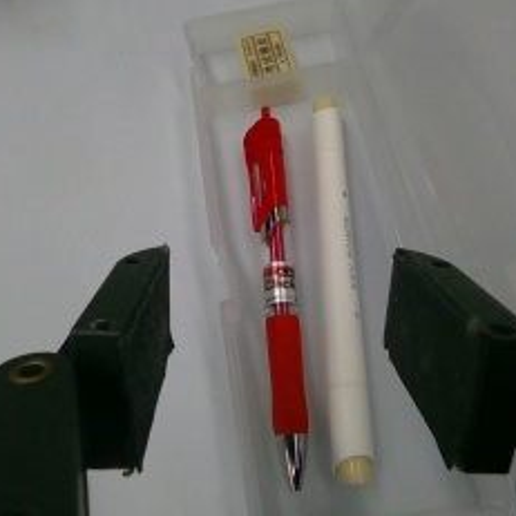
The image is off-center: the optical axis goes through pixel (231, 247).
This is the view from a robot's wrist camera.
(1) From the gripper camera's point of view, where exactly is the small eraser? Please answer with x, y, z in centimetres using the axes x right, y down, z forward.
Solution: (1.6, -8.6, 21.7)
